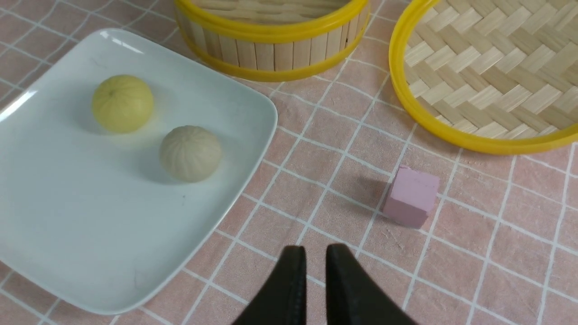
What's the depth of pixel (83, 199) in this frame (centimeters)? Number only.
36.3

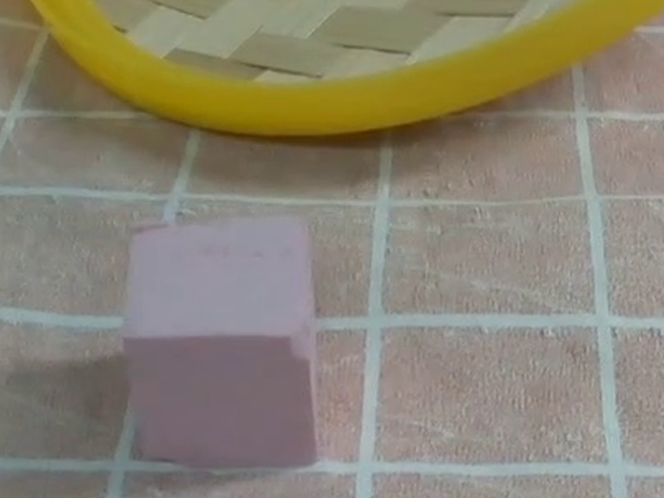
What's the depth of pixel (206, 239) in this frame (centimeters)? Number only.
28.6

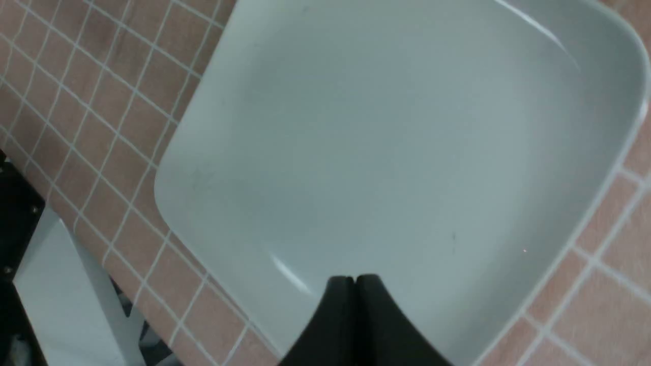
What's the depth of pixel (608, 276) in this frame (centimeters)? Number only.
22.4

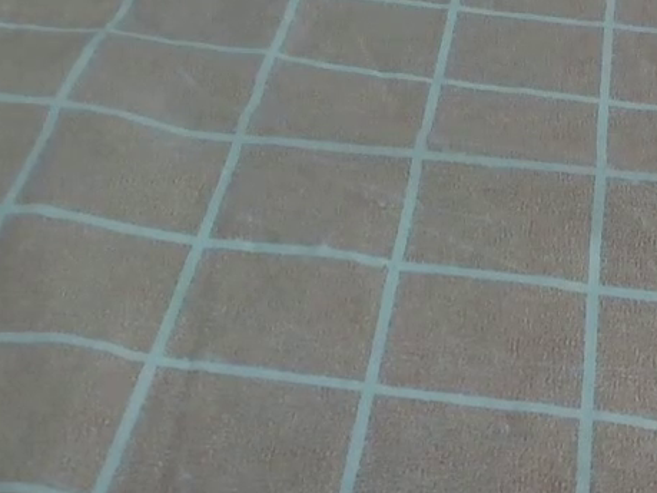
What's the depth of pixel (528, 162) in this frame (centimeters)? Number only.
34.9

